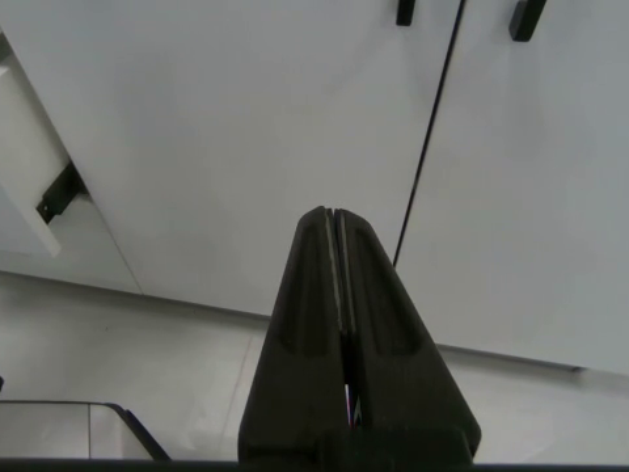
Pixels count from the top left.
In the depth comparison of the point at (212, 348) and the point at (311, 108), the closer one is the point at (311, 108).
Looking through the camera, the point at (454, 139) is about 42.1 cm away.
The range from the camera to the point at (419, 243) is 54.0 cm.
